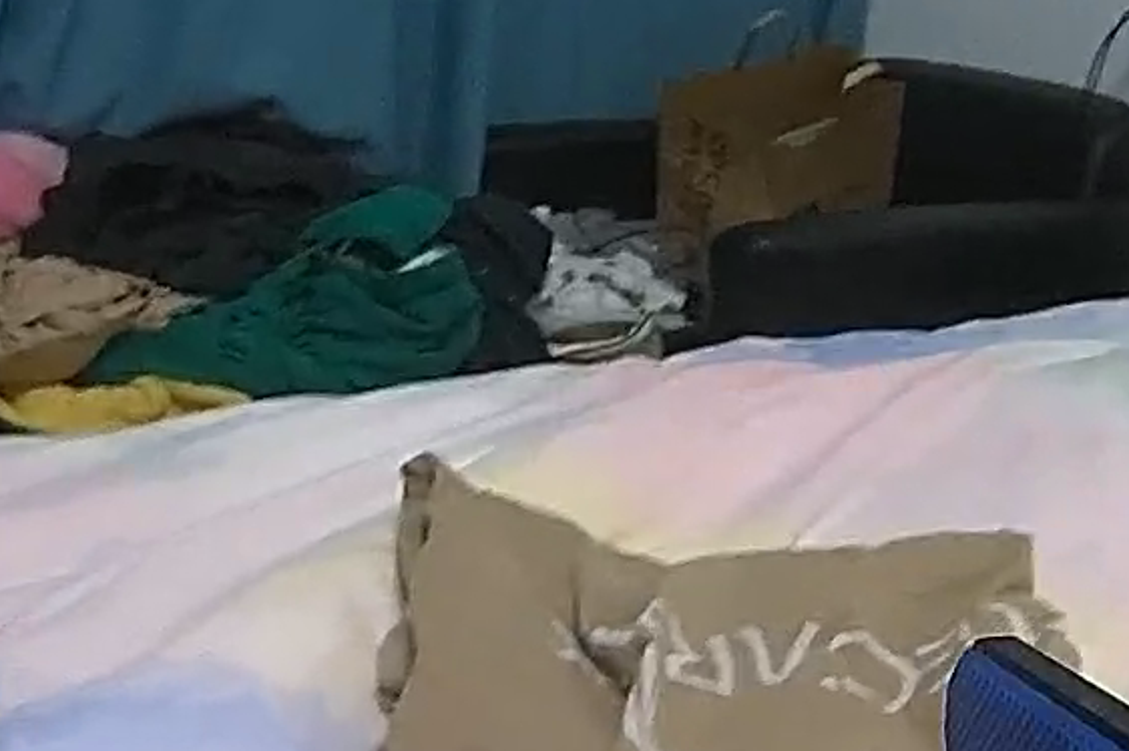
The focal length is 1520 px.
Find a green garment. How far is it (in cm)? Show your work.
Pixel: (372, 298)
Edge pixels: (89, 381), (466, 267)
Apparent size = √((466 - 89)² + (381 - 267)²) = 394 px
Real size ≈ 41.7 cm
Depth = focal length × real size / apparent size = 1520 × 41.7 / 394 = 160.9 cm
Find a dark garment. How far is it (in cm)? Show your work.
Pixel: (205, 199)
Edge pixels: (27, 234), (374, 179)
Apparent size = √((374 - 27)² + (234 - 179)²) = 351 px
Real size ≈ 44.2 cm
Depth = focal length × real size / apparent size = 1520 × 44.2 / 351 = 191.4 cm
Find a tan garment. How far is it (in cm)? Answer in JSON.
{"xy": [708, 707], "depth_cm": 58.4}
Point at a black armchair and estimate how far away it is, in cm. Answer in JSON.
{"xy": [997, 153], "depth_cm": 198.5}
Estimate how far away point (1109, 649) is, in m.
0.69
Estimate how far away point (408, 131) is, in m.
2.16
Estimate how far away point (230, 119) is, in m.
1.97
